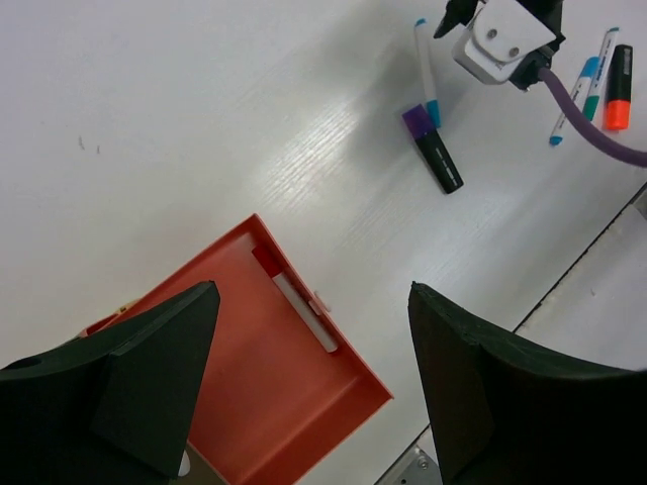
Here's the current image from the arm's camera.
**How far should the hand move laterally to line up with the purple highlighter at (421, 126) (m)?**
0.113m to the right.

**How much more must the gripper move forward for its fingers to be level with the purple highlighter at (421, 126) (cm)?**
29.6cm.

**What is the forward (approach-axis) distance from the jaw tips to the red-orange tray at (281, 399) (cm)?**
3.8cm.

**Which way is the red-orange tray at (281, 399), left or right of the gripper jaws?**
Left.

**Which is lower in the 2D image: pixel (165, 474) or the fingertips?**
Pixel (165, 474).

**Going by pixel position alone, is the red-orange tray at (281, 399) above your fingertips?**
No.

